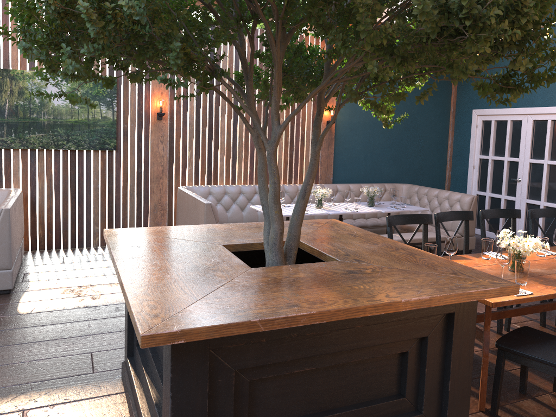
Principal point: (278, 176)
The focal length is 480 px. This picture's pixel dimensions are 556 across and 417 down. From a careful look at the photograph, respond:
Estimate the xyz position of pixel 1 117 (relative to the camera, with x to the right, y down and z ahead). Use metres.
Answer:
(-3.45, -0.73, 5.99)

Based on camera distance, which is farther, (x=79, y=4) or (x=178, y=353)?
(x=79, y=4)

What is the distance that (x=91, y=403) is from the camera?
2.92 m

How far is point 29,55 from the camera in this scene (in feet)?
7.10

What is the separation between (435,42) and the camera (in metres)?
2.05

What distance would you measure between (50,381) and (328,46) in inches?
110

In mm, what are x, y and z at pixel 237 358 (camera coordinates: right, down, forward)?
(-163, 735, 1935)

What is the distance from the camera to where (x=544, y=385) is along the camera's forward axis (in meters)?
3.34

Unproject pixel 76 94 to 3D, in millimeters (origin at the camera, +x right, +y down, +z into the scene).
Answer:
(-1187, -482, 2828)

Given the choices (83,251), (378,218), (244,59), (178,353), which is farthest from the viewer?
(378,218)

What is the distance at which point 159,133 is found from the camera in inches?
270

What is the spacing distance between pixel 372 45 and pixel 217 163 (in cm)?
529

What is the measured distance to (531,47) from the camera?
1.91m

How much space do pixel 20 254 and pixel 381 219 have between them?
5342mm

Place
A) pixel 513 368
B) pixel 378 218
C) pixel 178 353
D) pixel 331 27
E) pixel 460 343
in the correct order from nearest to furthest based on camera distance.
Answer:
pixel 178 353, pixel 331 27, pixel 460 343, pixel 513 368, pixel 378 218

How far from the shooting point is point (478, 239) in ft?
26.7

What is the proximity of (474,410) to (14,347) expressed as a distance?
3276 millimetres

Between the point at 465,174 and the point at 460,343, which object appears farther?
the point at 465,174

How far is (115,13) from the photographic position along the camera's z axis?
6.95 ft

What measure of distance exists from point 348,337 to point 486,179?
23.4ft

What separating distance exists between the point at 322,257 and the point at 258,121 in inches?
34.7

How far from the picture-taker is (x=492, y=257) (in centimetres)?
392

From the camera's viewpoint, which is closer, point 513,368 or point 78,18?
point 78,18
